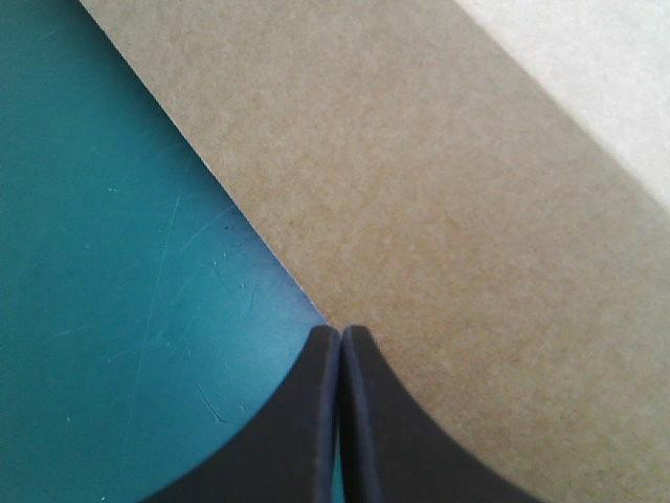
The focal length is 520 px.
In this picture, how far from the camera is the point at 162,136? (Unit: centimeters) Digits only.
22.5
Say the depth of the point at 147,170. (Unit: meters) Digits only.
0.223
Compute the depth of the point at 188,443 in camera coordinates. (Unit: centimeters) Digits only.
19.6
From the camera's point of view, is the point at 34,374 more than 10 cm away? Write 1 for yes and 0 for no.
1
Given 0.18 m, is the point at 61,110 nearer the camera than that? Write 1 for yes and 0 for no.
0
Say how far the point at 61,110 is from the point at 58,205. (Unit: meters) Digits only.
0.044
